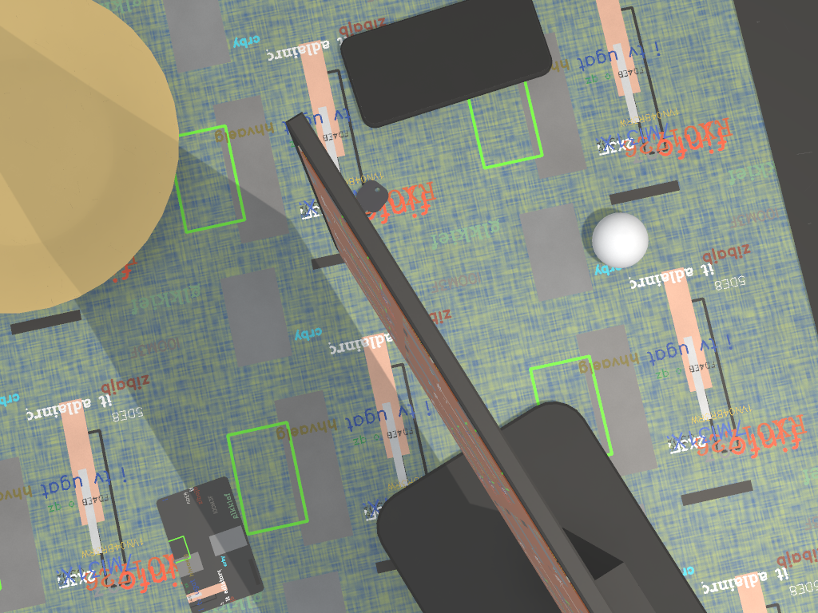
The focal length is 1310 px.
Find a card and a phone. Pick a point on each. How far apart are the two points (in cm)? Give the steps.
Card: at (209, 545), depth ≈ 93.2 cm
Phone: at (444, 58), depth ≈ 96.1 cm
Offset in the image plane ≈ 39.1 cm
Depth offset = 96.1 − 93.2 = 2.9 cm
Straight-line distance = √(offset in the image plane² + depth offset²) = √(39.1² + 2.9²) = 39.2 cm
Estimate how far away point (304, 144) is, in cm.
52.3
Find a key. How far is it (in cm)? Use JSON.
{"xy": [372, 196], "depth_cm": 95.5}
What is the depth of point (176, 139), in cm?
94.0
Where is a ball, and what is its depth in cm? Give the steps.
Position in the image: (620, 240)
Edge pixels: (600, 221), (639, 260)
Apparent size = √((639 − 600)² + (260 − 221)²) = 55 px
Actual size ≈ 3.9 cm
Depth = focal length × actual size / apparent size = 1310 × 3.9 / 55 = 92.9 cm
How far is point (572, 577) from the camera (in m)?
0.505
